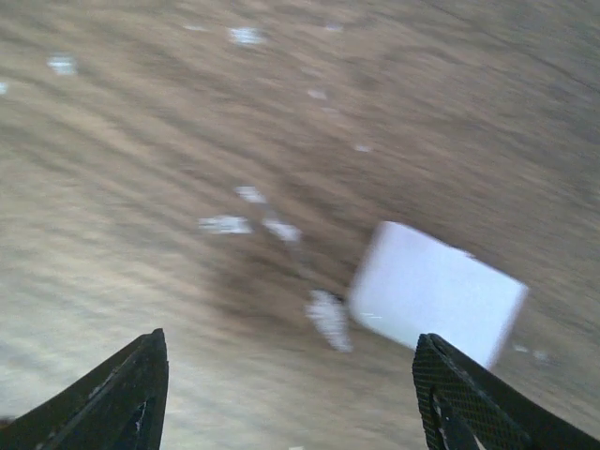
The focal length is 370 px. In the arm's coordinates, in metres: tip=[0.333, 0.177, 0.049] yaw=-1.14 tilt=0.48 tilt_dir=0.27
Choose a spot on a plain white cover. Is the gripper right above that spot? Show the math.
Plain white cover: at (417, 285)
Going straight down, the gripper lands at: (295, 325)
Gap right in the picture ~ 0.040 m
Gap up in the picture ~ 0.016 m
Picture right, in the arm's axes = (cos(yaw), sin(yaw)) = (cos(-1.14), sin(-1.14)) = (0.418, -0.909)
Picture up, in the arm's axes = (-sin(yaw), cos(yaw)) = (0.909, 0.418)
Move = gap right * picture right + gap up * picture up = 0.040 * (0.418, -0.909) + 0.016 * (0.909, 0.418) = (0.031, -0.030) m
New position = tip + move = (0.333, 0.177) + (0.031, -0.030) = (0.364, 0.147) m
Distance to move = sqrt(0.031**2 + (-0.030)**2) = 0.043 m
Lined up (within 0.02 m)? 0.043 >= 0.02, so no
